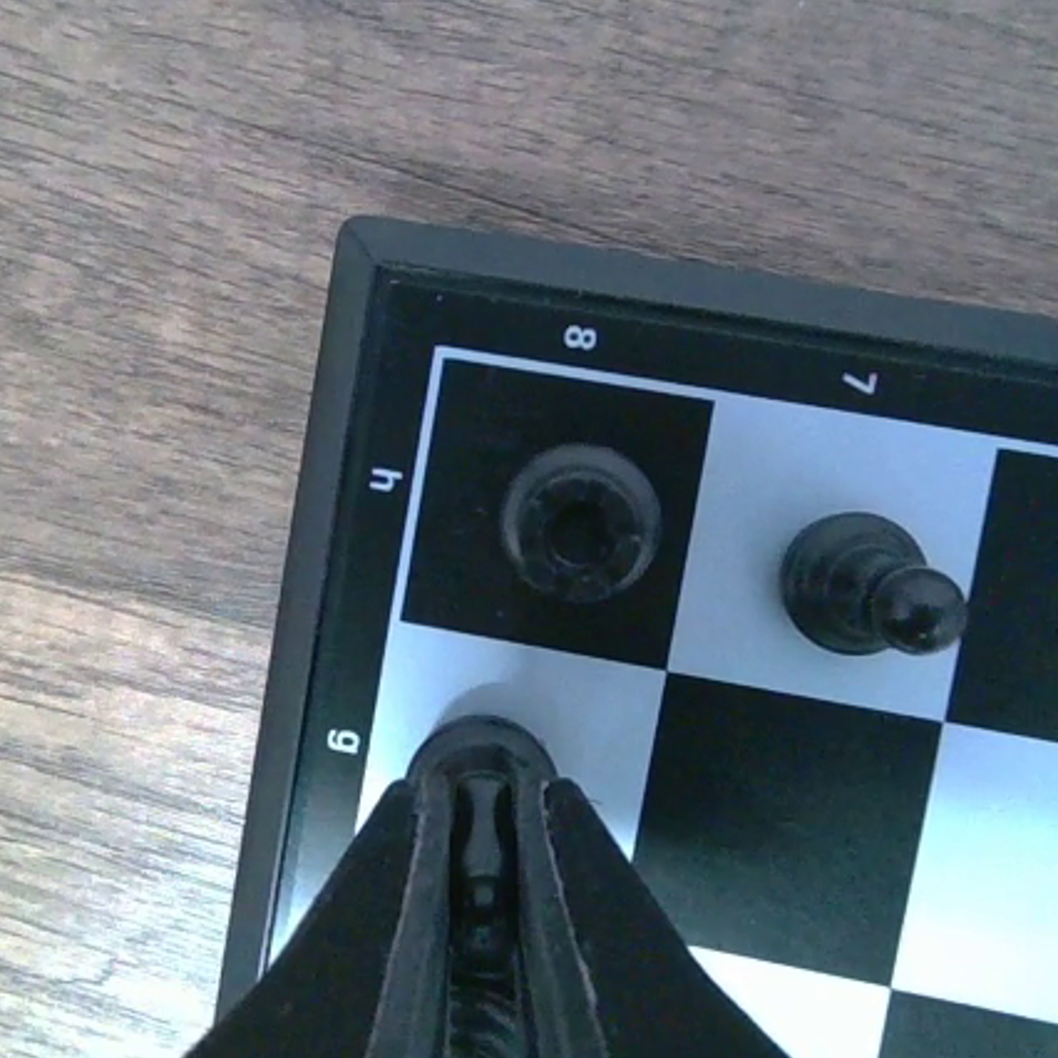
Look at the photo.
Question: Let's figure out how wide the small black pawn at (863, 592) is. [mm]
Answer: 15 millimeters.

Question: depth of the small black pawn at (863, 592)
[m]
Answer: 0.096 meters.

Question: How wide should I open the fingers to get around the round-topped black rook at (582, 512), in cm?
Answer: 1.7 centimeters.

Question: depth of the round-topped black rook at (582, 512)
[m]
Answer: 0.105 meters.

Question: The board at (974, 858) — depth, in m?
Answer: 0.109 meters.

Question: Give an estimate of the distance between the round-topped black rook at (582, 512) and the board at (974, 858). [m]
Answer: 0.060 meters.

